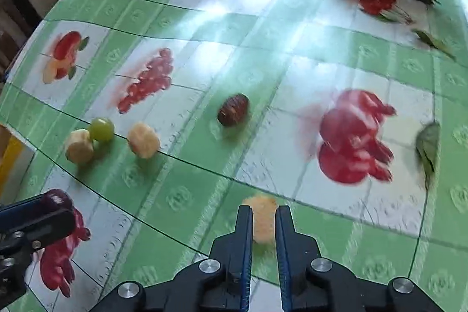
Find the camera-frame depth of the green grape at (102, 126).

Roughly 21.7 cm.

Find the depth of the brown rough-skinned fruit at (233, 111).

Roughly 20.4 cm.

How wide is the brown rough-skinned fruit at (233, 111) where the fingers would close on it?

Something like 2.1 cm.

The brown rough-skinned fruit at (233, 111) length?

3.0 cm, roughly.

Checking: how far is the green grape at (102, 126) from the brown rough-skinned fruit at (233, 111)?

~12.8 cm

